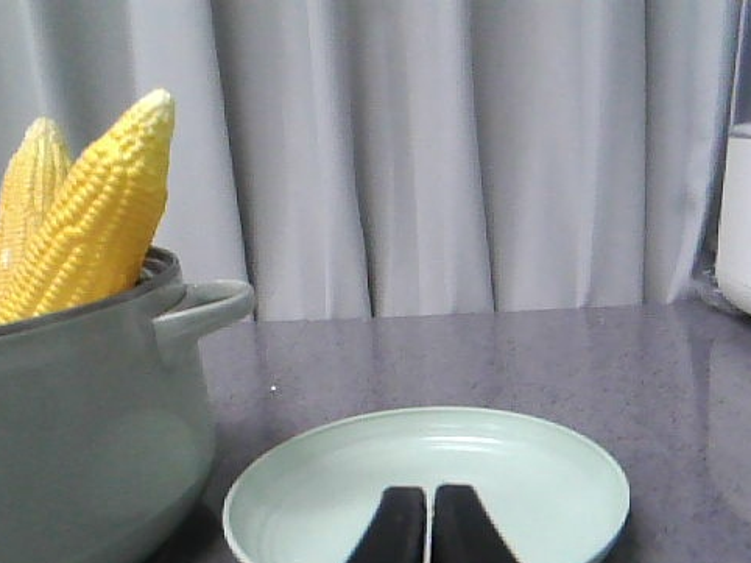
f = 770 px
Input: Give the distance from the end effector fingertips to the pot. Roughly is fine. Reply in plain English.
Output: 9 inches, roughly.
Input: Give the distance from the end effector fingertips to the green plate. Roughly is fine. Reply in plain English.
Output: 12 inches, roughly.
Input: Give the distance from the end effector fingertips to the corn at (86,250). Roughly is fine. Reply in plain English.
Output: 11 inches, roughly.
